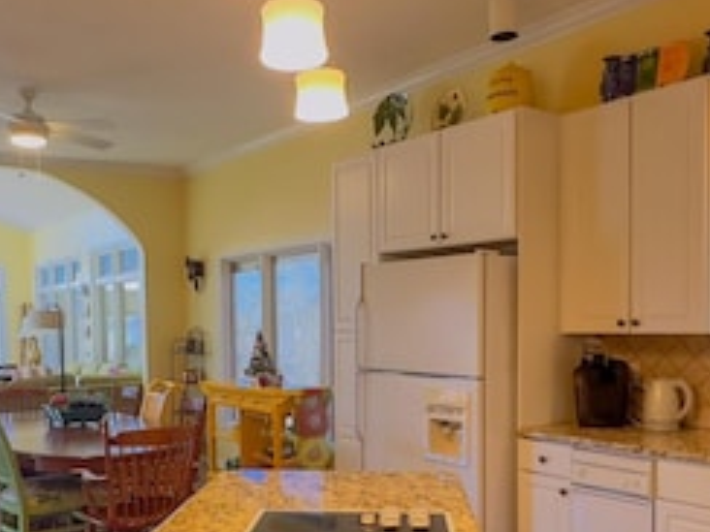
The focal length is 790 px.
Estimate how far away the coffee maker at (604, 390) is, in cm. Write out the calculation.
Edge pixels: (602, 352), (602, 428)
Physical size: about 33.4 cm
Apparent size = 428 - 352 = 76 px
Depth = focal length * physical size / apparent size = 790 * 33.4 / 76 = 347.2 cm
